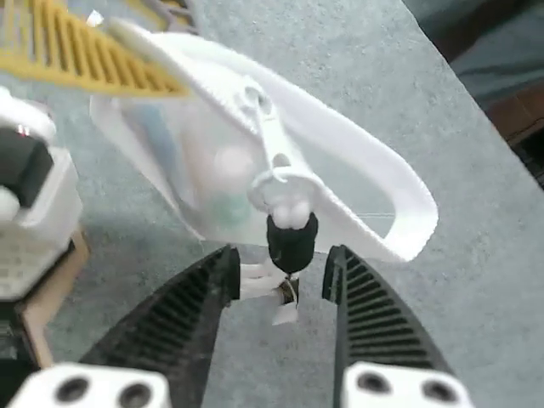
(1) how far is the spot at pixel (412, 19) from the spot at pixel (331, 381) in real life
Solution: 0.469 m or so.
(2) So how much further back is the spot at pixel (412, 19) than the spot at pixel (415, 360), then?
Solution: It's 0.443 m farther away.
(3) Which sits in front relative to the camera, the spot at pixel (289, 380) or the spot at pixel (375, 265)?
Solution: The spot at pixel (289, 380), it seems.
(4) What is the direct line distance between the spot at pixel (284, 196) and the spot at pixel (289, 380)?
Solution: Best guess: 0.230 m.
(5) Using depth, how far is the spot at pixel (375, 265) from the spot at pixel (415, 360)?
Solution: Straight line: 0.292 m.
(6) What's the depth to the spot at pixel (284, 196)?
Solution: Roughly 0.130 m from the viewpoint.
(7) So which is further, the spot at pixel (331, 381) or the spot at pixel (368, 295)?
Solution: The spot at pixel (331, 381), I'd say.
